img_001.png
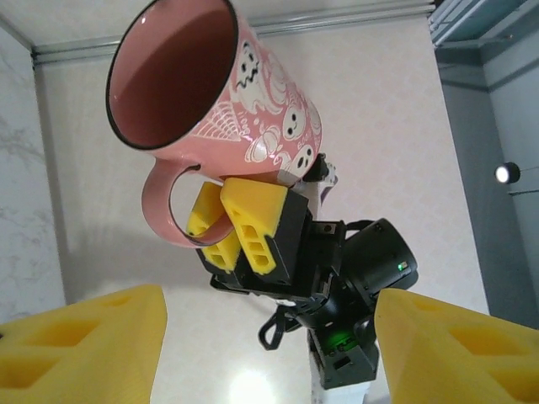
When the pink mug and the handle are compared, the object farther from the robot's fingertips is the pink mug.
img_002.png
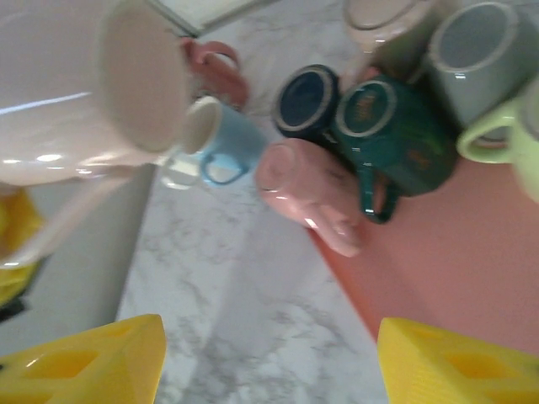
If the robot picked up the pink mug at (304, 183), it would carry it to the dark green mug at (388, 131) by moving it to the right in the frame.
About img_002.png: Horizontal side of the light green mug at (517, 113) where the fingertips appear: left
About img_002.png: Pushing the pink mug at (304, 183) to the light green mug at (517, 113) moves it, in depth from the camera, closer
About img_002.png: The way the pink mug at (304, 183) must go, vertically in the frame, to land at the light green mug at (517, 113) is up.
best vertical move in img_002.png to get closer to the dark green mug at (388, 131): up
